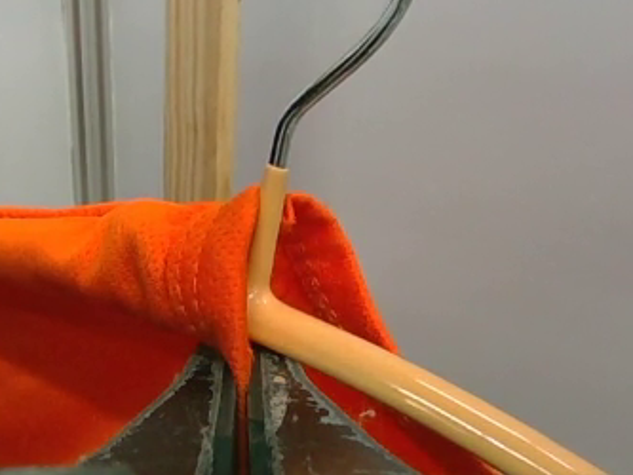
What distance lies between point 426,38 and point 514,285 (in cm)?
19.3

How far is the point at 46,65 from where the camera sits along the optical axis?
2.216ft

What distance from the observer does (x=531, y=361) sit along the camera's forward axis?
22.83 inches

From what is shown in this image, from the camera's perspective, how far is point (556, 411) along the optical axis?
22.90 inches

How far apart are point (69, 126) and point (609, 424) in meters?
0.55

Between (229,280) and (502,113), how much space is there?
44.3 cm

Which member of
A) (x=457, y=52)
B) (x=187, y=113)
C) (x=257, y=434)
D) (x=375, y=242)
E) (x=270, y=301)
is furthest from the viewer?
(x=375, y=242)

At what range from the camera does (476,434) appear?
0.358 ft

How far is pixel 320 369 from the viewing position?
0.12 meters

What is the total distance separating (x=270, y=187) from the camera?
124 millimetres

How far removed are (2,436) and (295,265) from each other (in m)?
0.10

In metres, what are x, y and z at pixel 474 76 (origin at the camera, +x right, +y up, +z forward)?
(0.110, 0.113, 0.530)

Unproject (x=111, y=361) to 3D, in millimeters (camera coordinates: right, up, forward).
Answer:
(-47, -28, 167)

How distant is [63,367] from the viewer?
0.564 ft

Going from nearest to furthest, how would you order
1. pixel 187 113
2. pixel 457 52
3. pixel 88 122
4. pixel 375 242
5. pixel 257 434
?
pixel 257 434 → pixel 187 113 → pixel 457 52 → pixel 375 242 → pixel 88 122

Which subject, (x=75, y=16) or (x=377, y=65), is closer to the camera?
(x=377, y=65)

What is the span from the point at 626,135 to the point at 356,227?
0.711 feet

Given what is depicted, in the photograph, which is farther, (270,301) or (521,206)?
(521,206)

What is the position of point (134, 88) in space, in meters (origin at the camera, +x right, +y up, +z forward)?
(-0.174, 0.142, 0.695)

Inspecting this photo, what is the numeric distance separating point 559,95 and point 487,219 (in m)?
0.10

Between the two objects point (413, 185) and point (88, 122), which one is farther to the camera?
point (88, 122)

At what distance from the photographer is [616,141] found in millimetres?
498

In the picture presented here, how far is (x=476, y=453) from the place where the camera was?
4.32 inches
